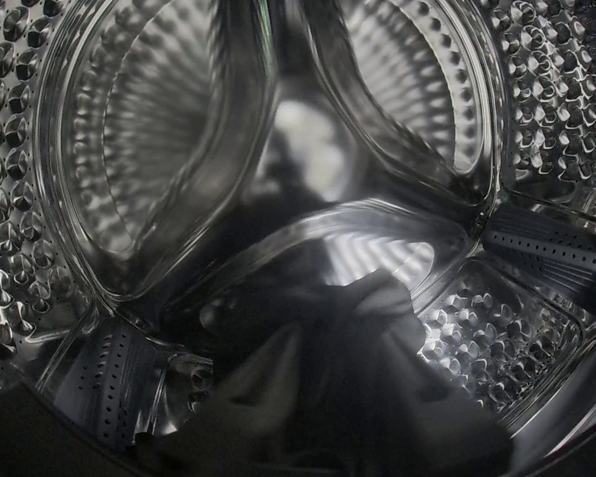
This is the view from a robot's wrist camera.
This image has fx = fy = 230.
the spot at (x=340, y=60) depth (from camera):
13.8 centimetres
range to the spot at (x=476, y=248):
24.0 centimetres
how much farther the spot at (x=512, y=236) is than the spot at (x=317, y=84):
3.1 centimetres
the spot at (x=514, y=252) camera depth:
17.0 centimetres
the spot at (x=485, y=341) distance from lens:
18.1 centimetres
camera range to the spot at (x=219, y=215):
18.3 centimetres
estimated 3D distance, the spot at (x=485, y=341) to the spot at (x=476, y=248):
11.8 centimetres
